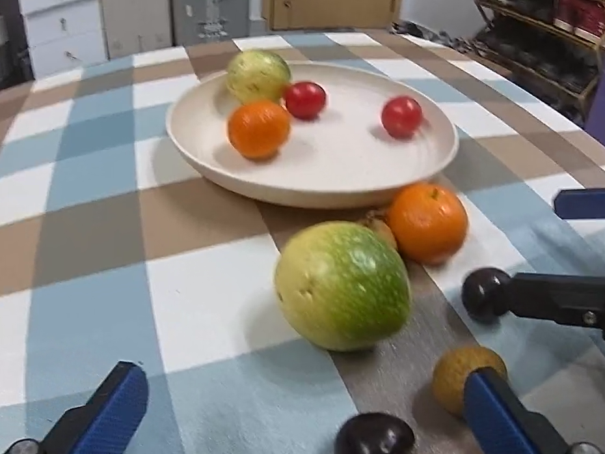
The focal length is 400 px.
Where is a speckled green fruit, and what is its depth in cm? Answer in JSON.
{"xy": [341, 287], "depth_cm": 13.1}
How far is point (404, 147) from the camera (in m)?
0.28
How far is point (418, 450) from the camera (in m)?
0.13
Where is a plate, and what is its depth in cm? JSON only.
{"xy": [338, 161], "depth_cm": 25.7}
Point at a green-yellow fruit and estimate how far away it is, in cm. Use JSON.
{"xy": [258, 75], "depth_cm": 27.3}
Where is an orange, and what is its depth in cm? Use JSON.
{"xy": [425, 217], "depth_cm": 18.2}
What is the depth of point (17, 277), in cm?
17.5
